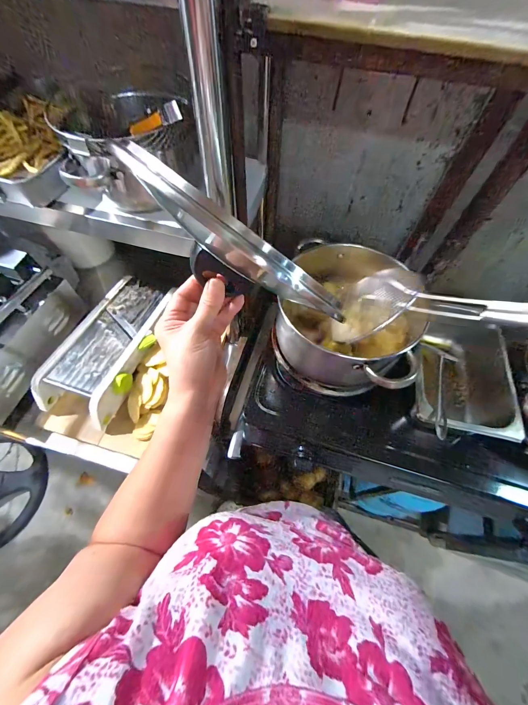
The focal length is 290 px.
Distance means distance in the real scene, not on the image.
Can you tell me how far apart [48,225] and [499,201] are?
0.963m

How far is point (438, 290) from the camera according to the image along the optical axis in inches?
30.68

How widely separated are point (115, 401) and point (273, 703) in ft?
1.723

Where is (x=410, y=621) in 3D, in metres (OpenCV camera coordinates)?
(0.110, 0.202, 0.217)

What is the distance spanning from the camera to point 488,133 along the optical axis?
501 millimetres

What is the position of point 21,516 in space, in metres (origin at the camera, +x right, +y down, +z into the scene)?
(-0.941, 0.634, 1.120)

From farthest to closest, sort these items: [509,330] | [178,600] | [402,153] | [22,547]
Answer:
[22,547] > [402,153] > [509,330] > [178,600]

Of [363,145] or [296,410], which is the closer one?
[363,145]

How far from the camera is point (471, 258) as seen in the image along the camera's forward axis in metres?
0.698

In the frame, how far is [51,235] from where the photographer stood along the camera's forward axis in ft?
2.249

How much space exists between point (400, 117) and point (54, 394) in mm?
830

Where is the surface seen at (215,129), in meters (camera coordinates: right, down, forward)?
(-0.055, -0.249, 0.324)

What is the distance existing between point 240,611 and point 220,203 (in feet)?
1.421

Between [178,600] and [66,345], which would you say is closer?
[178,600]

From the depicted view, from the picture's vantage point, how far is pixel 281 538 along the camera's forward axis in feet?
0.869

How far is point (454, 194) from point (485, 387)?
39.7cm

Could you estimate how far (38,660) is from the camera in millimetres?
164

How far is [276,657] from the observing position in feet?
0.588

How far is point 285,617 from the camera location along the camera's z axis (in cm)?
20.5

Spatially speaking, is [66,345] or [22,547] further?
[22,547]

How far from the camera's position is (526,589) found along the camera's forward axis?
3.307 feet

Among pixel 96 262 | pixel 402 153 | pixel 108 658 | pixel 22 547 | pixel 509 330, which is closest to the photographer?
pixel 108 658

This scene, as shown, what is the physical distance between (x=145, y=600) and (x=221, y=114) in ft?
1.457
